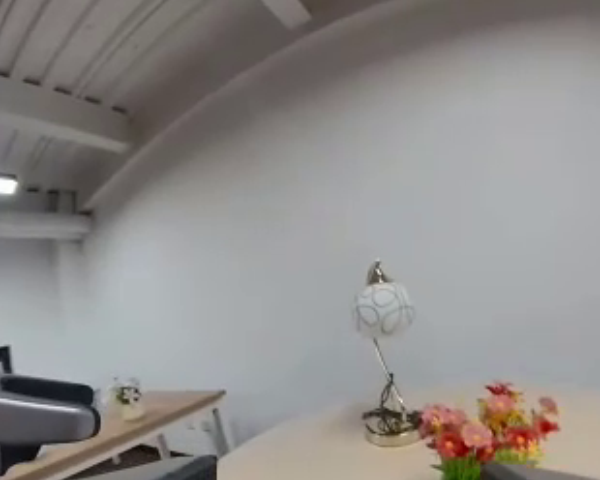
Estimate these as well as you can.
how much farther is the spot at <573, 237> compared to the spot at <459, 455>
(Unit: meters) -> 0.72 meters.
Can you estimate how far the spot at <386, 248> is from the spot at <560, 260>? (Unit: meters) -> Somewhere around 0.79 meters.
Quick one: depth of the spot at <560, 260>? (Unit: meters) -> Close to 0.96 meters.
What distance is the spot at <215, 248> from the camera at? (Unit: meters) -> Approximately 1.92 meters.
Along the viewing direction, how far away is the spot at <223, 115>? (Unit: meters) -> Estimated at 2.01 meters.
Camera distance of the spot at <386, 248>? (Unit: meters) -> The depth is 1.36 meters.
